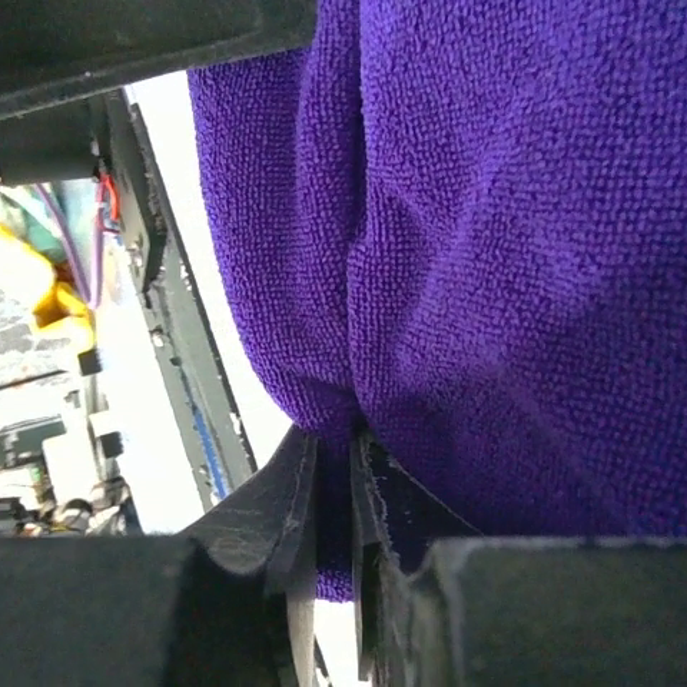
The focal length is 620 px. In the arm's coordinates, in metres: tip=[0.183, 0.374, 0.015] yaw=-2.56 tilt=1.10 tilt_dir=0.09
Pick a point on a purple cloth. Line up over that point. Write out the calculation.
Purple cloth: at (577, 206)
Where the gripper would land: (337, 423)
Error right in the image: about 0.060 m
Error up in the image: about 0.064 m
Image right, in the arm's axes = (cos(yaw), sin(yaw)) = (cos(-2.56), sin(-2.56)) = (-0.836, -0.549)
Image up, in the arm's axes = (-sin(yaw), cos(yaw)) = (0.549, -0.836)
Move = error right * image right + error up * image up = 0.060 * (-0.836, -0.549) + 0.064 * (0.549, -0.836) = (-0.015, -0.086) m
New position = tip + move = (0.183, 0.374) + (-0.015, -0.086) = (0.168, 0.288) m
Distance to move = sqrt((-0.015)^2 + (-0.086)^2) = 0.087 m
Lined up to begin with (within 0.02 m)? 0.087 >= 0.02, so no
